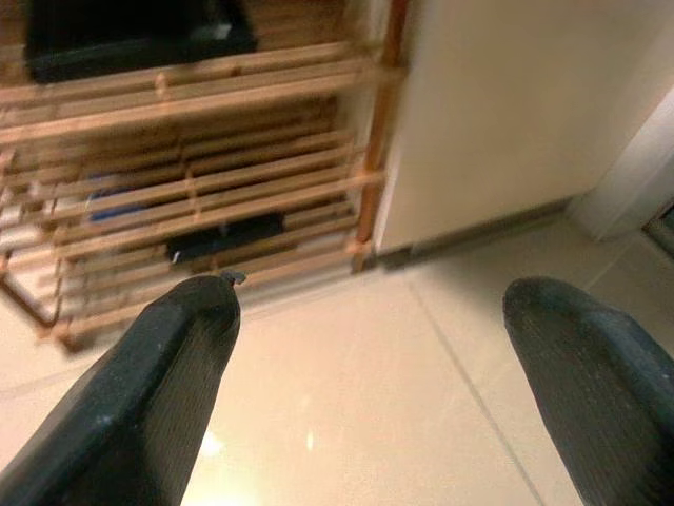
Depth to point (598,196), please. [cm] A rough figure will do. It's roughly 100 centimeters from the lens.
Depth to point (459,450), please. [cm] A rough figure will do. It's roughly 72 centimeters from the lens.
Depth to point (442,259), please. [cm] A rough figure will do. It's roughly 89 centimeters from the lens.
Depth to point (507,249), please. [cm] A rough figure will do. It's roughly 90 centimeters from the lens.
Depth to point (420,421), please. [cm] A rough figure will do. It's roughly 75 centimeters from the lens.
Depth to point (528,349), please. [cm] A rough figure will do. It's roughly 9 centimeters from the lens.
